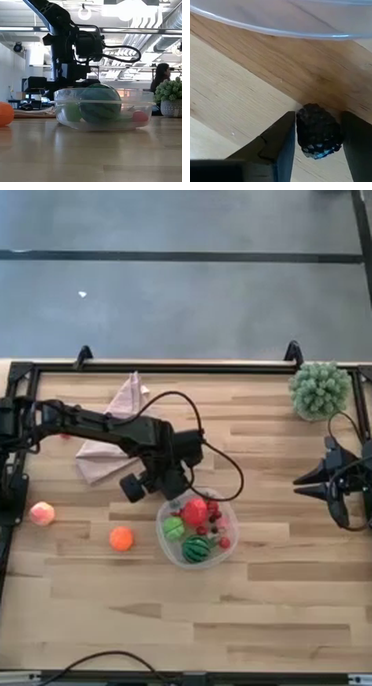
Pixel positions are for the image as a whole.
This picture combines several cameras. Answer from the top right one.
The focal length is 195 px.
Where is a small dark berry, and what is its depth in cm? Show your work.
Pixel: (319, 130)
Endpoints: (306, 104), (328, 154)
Size in the image = √((328 − 306)² + (154 − 104)²) = 55 px
Physical size ≈ 2.7 cm
Depth = focal length × physical size / size in the image = 195 × 2.7 / 55 = 9.6 cm
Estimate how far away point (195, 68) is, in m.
0.11
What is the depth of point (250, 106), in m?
0.11
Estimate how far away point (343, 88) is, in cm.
10.7
